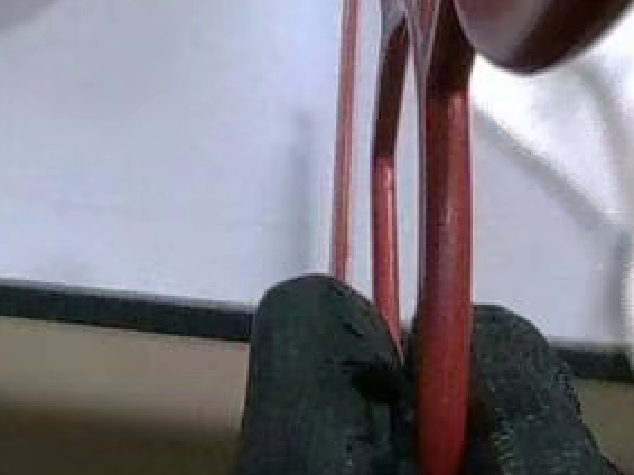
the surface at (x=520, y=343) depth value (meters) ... 0.078
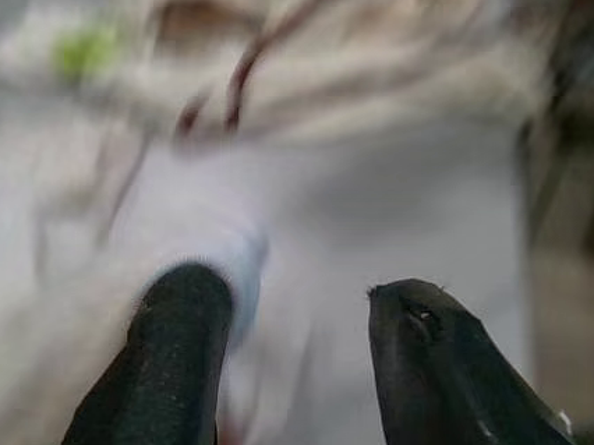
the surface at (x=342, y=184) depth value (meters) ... 0.390
